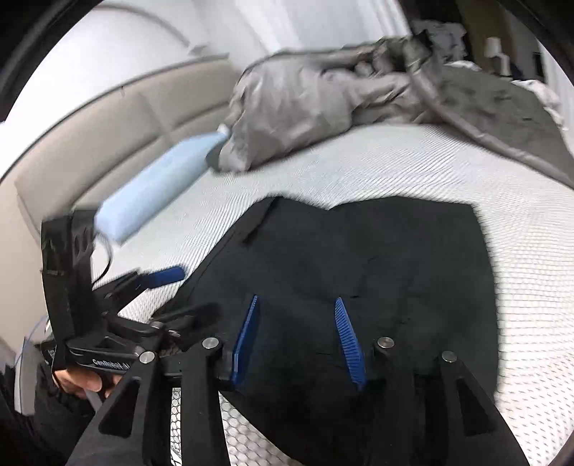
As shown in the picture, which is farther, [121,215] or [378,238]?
[121,215]

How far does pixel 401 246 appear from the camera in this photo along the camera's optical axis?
0.209 metres

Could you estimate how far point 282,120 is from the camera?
20.94 inches

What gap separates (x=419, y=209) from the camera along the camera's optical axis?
0.239m

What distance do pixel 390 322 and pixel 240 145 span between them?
2.048 ft

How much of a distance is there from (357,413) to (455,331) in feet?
0.331

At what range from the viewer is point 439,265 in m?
0.184

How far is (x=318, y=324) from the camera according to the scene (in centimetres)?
17.4

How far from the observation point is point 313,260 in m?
0.217

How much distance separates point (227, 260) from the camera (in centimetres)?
25.4

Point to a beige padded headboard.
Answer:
[108,136]

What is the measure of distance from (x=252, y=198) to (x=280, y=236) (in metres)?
0.295

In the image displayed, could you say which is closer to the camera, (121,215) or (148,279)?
(148,279)

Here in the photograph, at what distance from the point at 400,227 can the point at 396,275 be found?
0.067m

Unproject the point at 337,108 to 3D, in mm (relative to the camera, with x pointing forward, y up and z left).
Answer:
(574, 417, -126)

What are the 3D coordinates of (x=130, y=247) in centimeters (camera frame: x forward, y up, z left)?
(55.1, -1.0, 52.7)

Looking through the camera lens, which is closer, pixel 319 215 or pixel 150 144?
pixel 319 215

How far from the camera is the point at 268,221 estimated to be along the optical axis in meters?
0.271
